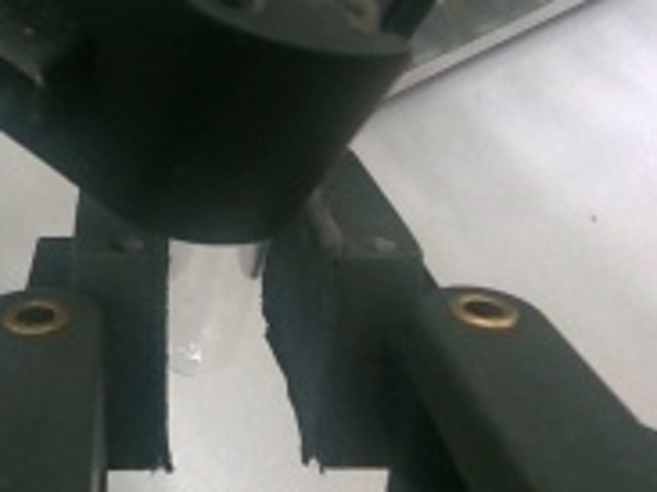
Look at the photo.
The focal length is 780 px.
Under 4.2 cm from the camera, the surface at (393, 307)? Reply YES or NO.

NO

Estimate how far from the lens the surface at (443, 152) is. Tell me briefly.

Roughly 23.9 cm.

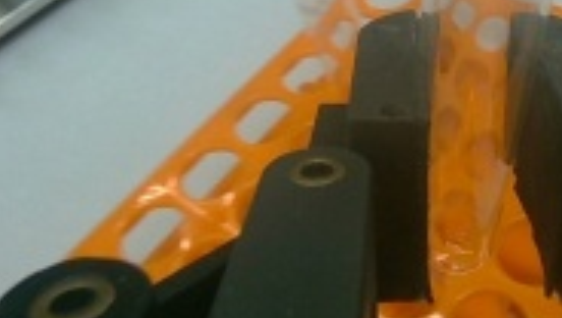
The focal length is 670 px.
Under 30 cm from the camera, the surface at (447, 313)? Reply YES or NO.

YES

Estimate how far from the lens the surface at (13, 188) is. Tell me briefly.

Roughly 28.4 cm.

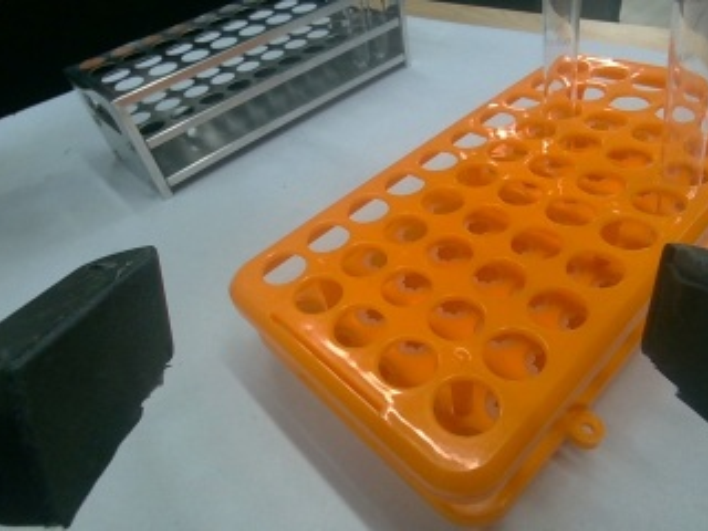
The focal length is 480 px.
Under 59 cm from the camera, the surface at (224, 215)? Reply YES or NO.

YES

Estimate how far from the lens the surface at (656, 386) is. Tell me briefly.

Roughly 17.6 cm.

